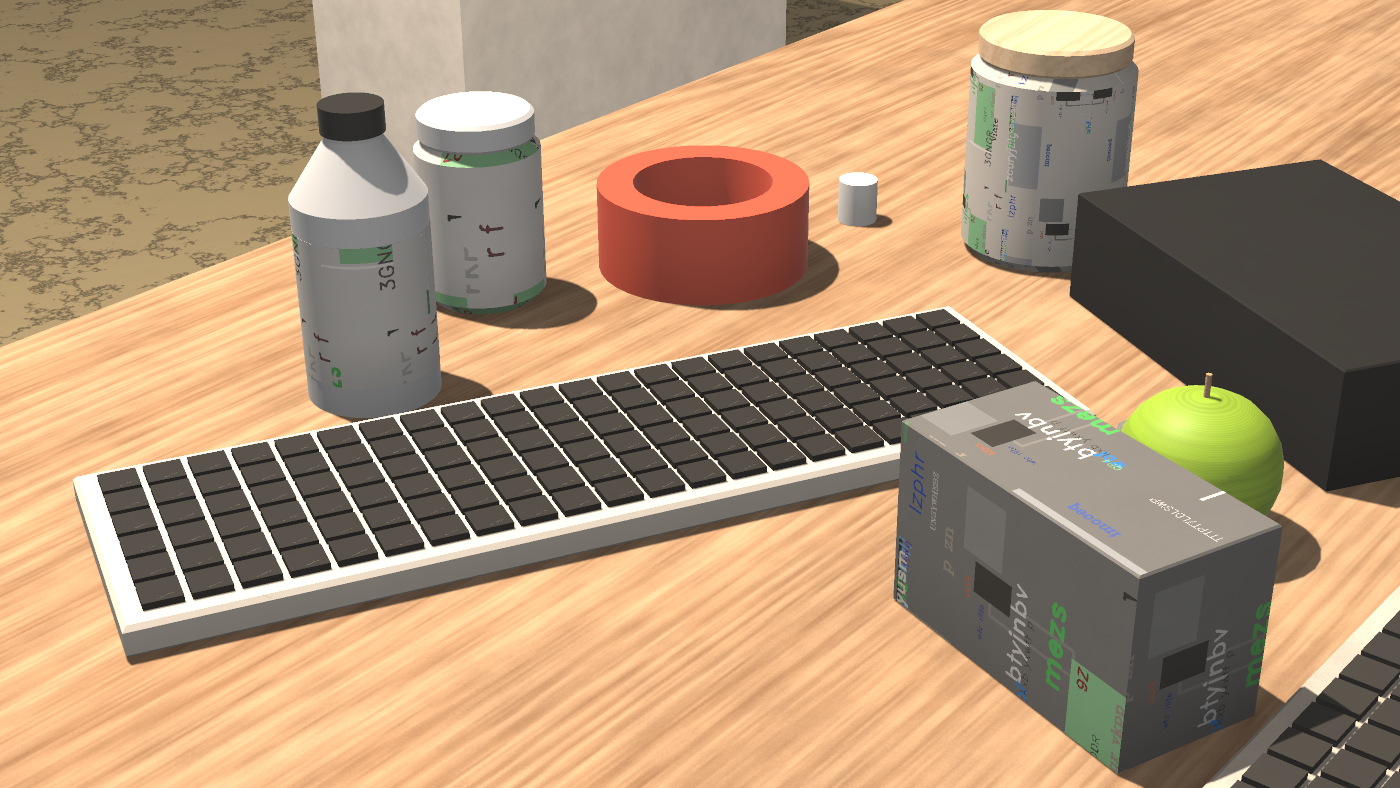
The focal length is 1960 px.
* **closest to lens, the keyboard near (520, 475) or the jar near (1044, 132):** keyboard
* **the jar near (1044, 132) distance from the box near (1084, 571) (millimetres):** 416
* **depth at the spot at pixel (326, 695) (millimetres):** 718
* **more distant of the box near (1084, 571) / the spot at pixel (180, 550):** spot at pixel (180, 550)
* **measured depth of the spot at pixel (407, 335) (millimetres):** 905
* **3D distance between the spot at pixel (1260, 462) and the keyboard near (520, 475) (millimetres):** 304
